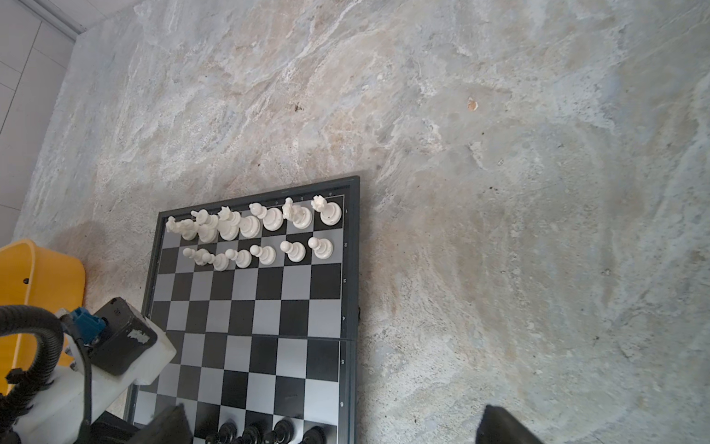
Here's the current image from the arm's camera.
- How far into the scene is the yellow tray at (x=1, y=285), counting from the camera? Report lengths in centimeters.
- 40.4 centimeters
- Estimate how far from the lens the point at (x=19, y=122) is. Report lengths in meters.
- 0.595 meters
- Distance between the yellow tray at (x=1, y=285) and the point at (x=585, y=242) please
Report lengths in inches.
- 27.2 inches
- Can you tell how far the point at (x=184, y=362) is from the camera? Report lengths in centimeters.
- 27.5 centimeters
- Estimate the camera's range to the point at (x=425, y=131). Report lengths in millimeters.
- 280 millimeters
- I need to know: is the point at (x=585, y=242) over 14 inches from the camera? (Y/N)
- N
